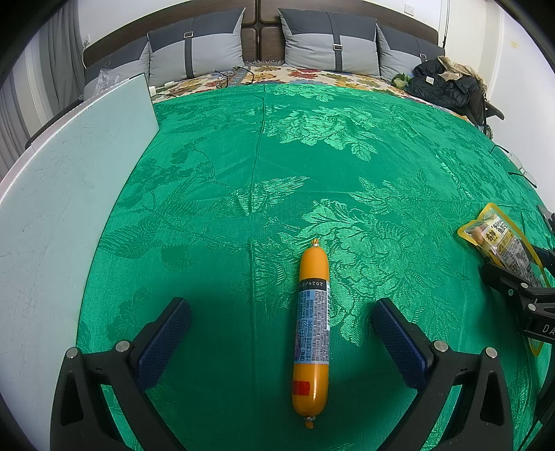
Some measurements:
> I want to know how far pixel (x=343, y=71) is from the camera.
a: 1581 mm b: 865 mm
b
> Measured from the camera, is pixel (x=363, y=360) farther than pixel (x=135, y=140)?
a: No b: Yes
a
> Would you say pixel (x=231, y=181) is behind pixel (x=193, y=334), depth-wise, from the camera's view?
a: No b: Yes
b
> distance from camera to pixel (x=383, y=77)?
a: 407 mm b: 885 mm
b
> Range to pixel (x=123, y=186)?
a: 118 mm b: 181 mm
b
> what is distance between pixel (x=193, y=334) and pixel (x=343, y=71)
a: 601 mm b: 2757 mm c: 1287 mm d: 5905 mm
c
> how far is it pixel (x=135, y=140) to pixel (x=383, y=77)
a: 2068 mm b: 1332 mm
b
